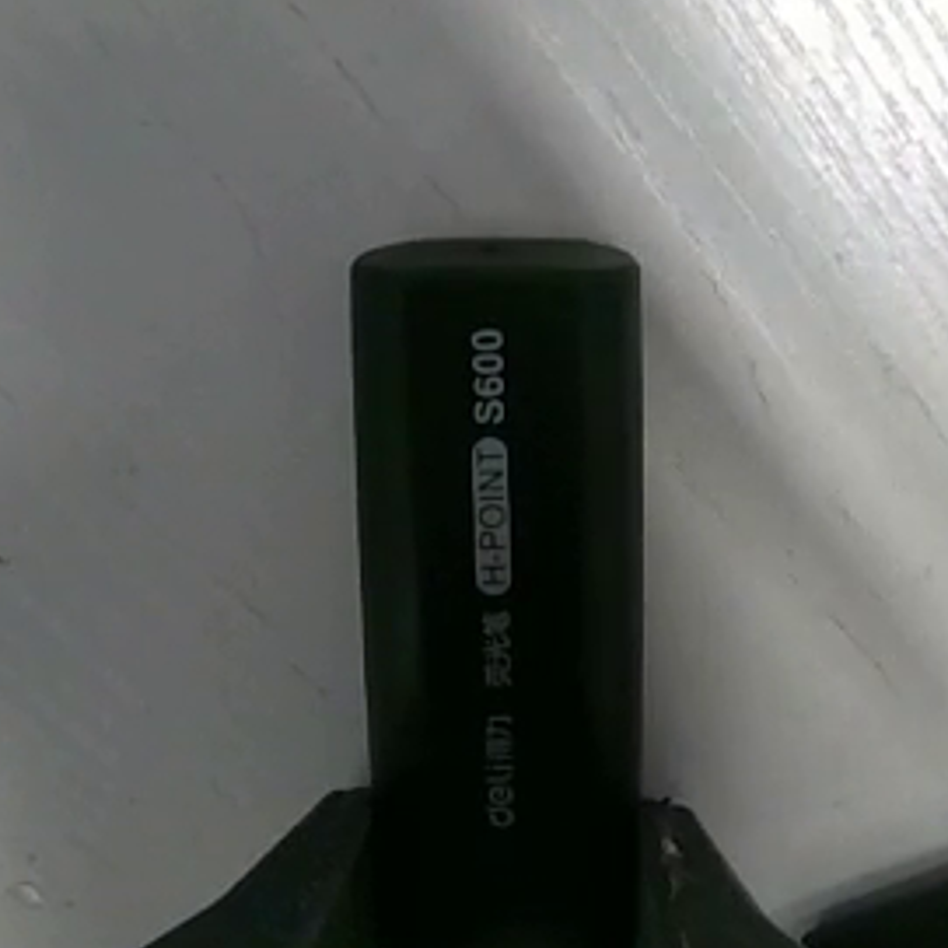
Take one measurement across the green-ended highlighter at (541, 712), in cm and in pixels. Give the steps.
Physical size ≈ 2.5 cm
Edge pixels: (372, 715), (638, 711)
Size in the image = √((638 - 372)² + (715 - 711)²) = 266 px
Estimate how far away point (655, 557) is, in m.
0.134
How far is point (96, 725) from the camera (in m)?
0.143
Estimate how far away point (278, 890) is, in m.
0.112
